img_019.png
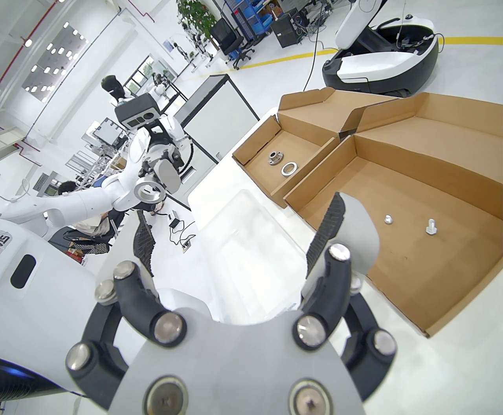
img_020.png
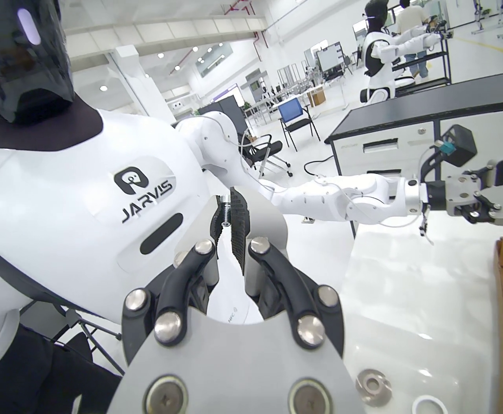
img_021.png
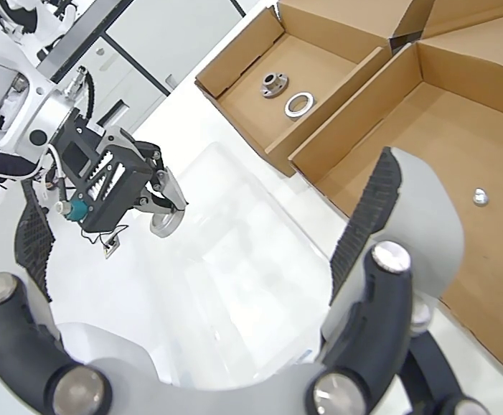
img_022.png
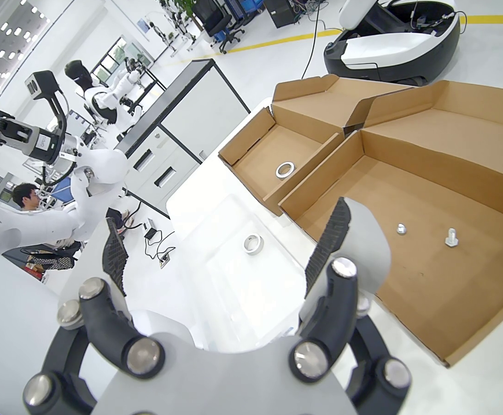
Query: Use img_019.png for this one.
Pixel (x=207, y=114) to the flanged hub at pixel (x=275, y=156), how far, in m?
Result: 0.51
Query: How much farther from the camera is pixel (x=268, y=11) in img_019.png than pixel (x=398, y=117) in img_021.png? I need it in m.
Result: 3.57
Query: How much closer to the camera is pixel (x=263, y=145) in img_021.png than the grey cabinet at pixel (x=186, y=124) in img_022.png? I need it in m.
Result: 0.37
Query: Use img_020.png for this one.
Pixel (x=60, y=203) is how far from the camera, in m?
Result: 0.19
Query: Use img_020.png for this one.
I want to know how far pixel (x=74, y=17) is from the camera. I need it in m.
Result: 2.84
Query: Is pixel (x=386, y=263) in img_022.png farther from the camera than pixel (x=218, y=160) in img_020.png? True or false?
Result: false
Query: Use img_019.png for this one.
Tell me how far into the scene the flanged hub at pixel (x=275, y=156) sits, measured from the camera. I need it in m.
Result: 0.63
